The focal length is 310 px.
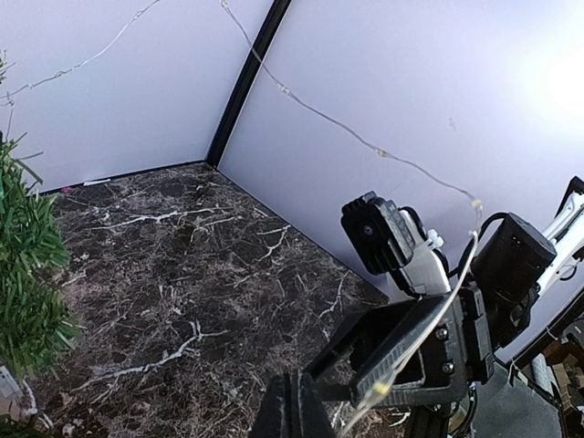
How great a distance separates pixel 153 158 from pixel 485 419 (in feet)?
3.04

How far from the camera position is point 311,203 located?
0.79 metres

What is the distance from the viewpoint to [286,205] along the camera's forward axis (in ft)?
2.73

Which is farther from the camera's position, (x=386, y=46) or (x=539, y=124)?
(x=386, y=46)

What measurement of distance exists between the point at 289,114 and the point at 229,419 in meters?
0.68

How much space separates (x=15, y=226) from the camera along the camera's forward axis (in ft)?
0.41

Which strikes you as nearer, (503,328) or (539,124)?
(503,328)

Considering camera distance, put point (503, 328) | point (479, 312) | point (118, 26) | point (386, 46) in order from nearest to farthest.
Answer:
point (479, 312) → point (503, 328) → point (118, 26) → point (386, 46)

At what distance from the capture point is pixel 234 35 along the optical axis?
0.65 metres

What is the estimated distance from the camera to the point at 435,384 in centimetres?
14.8

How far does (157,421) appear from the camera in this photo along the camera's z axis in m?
0.27

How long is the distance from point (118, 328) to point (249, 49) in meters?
0.71

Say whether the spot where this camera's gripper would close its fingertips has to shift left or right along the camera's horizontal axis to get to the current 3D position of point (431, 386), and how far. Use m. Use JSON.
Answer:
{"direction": "right", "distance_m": 0.081}

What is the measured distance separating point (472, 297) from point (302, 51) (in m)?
0.71

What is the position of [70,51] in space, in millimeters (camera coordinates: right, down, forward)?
(-341, -269, 368)

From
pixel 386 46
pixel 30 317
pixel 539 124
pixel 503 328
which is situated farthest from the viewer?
pixel 386 46

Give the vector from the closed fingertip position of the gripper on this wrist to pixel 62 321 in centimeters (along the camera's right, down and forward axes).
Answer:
(-10.9, -0.5, 2.7)

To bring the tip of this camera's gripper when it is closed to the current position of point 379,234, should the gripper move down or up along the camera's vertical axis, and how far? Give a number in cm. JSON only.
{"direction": "up", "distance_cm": 4.5}

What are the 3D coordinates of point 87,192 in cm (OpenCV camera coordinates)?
(-37.1, -5.3, 50.8)

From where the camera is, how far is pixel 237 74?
0.76m

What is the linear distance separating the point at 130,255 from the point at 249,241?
0.24 m

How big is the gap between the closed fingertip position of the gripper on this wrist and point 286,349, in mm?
371

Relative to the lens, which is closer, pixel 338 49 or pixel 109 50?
pixel 109 50

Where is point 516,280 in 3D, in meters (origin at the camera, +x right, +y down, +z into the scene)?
(0.178, 0.046, 0.191)

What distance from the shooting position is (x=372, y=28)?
60.1 centimetres

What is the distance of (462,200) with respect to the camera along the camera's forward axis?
607mm

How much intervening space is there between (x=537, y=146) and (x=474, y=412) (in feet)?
1.79
